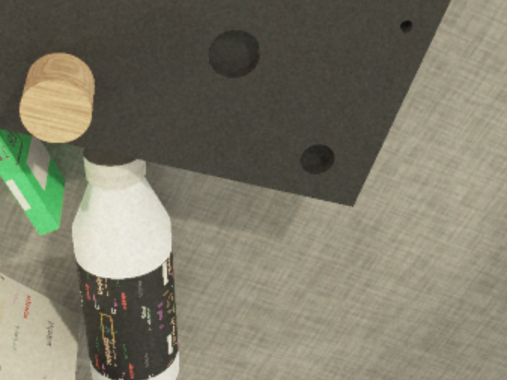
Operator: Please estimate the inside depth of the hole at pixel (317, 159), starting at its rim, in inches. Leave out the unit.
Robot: 0.3
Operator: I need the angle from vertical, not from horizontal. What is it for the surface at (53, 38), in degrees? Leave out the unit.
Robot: 90
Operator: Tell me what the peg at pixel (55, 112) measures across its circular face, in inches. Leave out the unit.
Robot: 1.1
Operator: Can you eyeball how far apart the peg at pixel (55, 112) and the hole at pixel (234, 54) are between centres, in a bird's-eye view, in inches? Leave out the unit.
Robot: 3.0
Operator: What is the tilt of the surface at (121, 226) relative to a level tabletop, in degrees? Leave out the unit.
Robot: 23
